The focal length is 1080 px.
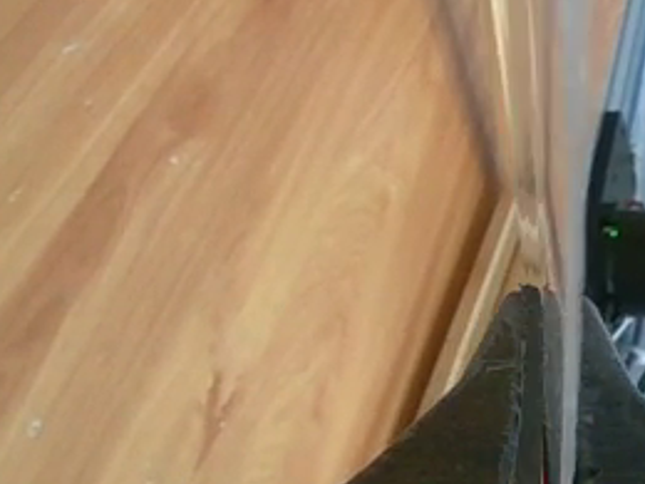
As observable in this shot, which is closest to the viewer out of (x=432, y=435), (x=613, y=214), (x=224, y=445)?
(x=432, y=435)

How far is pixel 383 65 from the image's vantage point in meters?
0.358

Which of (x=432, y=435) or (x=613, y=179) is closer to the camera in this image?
(x=432, y=435)

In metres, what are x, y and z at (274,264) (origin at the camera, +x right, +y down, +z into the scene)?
(-0.011, 0.006, 0.300)

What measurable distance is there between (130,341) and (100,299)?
0.043ft

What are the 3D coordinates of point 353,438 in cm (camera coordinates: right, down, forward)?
(1.1, 6.1, 34.3)

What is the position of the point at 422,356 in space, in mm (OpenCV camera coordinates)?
(37, 41, 391)

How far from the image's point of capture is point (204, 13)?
27.0 cm

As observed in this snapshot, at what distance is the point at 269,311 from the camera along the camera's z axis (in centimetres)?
29.8

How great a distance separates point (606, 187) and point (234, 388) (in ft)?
1.268

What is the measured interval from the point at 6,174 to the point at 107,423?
58 millimetres

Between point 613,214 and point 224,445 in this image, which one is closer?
point 224,445

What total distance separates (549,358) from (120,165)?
0.493 feet

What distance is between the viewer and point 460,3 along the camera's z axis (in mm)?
418

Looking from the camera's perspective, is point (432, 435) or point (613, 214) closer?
point (432, 435)

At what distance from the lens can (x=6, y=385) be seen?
21.7 cm

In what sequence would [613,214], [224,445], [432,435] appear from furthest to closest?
[613,214] > [224,445] > [432,435]

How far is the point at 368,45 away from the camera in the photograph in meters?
0.347

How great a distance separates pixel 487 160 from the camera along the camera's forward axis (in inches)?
17.61

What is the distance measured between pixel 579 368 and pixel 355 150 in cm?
23.8

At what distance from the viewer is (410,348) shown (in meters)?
0.378

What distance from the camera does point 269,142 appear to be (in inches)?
11.69

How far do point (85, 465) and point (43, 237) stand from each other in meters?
0.048
